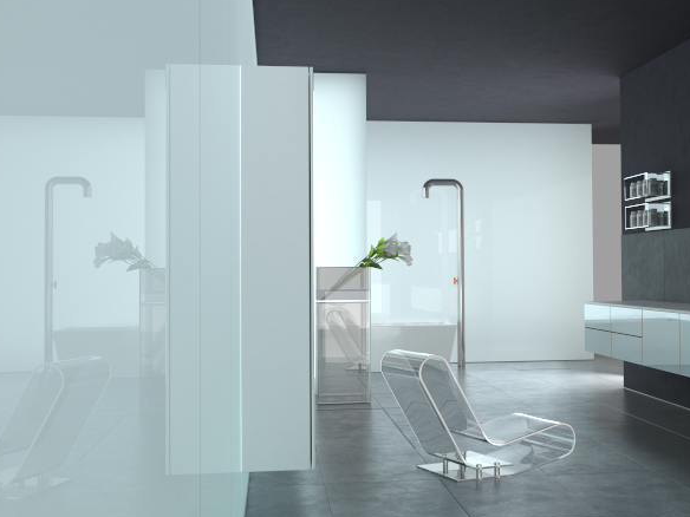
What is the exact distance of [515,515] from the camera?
6108 mm

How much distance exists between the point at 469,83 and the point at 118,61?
1206cm

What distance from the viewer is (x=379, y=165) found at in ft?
53.2

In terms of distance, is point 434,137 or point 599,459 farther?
point 434,137

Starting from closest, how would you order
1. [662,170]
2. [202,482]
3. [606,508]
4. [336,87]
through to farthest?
1. [202,482]
2. [606,508]
3. [662,170]
4. [336,87]

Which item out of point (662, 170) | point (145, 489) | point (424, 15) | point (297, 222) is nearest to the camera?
point (145, 489)

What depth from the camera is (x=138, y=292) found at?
4.63 ft

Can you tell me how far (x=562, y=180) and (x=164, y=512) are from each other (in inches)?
599

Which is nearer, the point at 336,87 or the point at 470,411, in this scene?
the point at 470,411

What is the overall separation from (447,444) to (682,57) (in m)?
5.53

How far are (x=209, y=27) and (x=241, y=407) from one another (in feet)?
10.3

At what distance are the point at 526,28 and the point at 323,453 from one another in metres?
4.56

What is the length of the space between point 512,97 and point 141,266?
13.0 metres

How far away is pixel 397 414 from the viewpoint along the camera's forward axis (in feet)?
34.5

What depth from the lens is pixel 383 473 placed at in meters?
7.47

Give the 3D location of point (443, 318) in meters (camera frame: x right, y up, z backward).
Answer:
(1.44, -0.87, -15.24)

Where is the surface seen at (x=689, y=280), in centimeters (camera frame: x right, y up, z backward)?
(350, -22, -1040)

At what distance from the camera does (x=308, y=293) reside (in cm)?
579

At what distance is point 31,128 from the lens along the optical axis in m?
0.79

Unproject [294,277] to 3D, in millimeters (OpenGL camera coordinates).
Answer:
(-271, -106, -5790)

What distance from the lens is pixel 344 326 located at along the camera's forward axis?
11.5m

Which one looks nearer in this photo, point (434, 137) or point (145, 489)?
point (145, 489)

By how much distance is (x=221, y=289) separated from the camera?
11.9 ft
